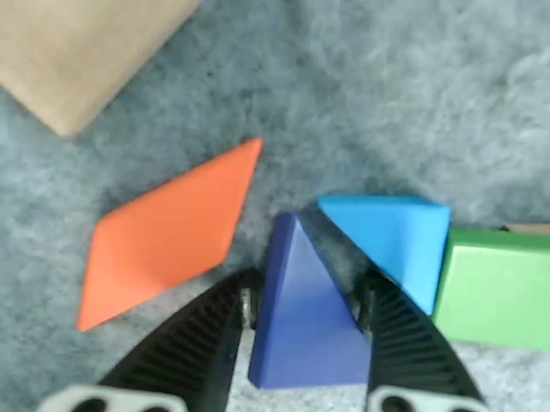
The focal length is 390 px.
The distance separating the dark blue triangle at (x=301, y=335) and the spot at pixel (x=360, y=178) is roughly 0.047m.
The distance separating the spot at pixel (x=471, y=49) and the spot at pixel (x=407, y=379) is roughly 0.078m.
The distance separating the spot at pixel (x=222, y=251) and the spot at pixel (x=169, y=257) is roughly 0.014m.
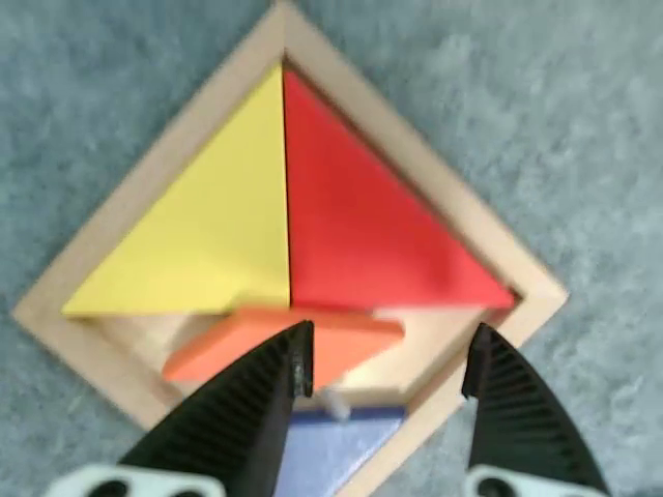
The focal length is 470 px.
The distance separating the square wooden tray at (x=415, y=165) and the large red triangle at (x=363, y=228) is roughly 0.024m.
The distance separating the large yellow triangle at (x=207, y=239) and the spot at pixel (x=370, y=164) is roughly 0.053m.
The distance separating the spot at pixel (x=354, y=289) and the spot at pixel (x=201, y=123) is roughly 0.065m.
